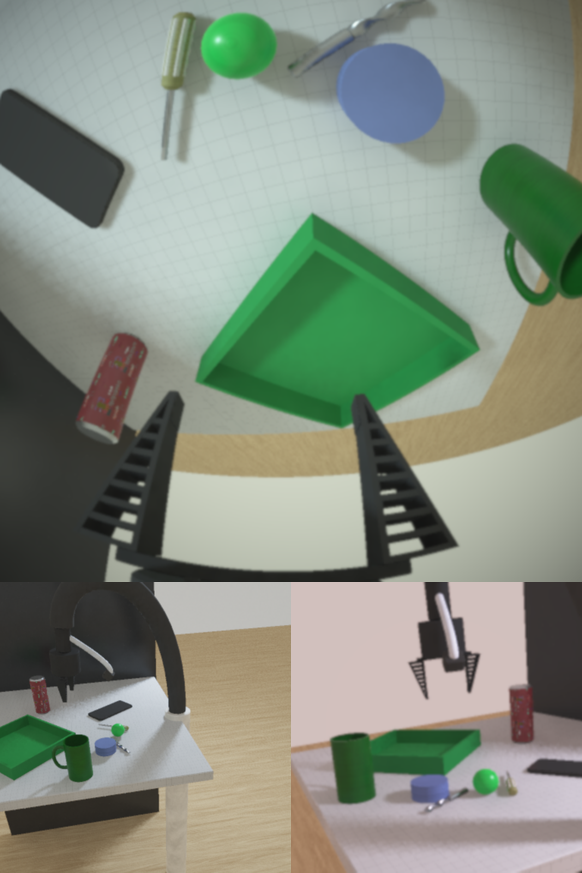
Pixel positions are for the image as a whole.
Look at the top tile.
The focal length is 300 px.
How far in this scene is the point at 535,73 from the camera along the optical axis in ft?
0.415

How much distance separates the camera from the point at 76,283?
11.26 inches

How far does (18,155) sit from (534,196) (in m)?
0.400

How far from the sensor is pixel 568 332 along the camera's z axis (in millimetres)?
1519

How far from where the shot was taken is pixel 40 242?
24.7 centimetres

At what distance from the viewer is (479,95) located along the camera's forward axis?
0.151 metres

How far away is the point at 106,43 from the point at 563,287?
34.8 centimetres

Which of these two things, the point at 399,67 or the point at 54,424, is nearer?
the point at 399,67

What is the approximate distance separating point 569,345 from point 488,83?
2.606 m

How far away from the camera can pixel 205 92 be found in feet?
0.542

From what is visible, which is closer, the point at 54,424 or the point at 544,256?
the point at 544,256

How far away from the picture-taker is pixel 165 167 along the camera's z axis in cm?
20.2

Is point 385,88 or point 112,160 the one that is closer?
point 385,88

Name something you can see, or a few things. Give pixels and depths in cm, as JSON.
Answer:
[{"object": "phone", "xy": [54, 159], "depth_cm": 18.0}, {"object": "tray", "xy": [332, 332], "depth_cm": 31.7}, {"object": "ball", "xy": [239, 46], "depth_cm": 11.5}, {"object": "can", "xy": [112, 388], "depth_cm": 28.0}, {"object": "cylinder", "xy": [390, 93], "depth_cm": 14.0}, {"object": "screwdriver", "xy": [175, 66], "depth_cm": 14.0}]

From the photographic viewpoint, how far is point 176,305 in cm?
30.2

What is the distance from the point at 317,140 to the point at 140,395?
483mm

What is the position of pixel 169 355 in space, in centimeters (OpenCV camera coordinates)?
(-16.0, 8.4, 36.7)

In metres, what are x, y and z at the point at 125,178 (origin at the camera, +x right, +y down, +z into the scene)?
(-0.134, -0.092, 0.206)
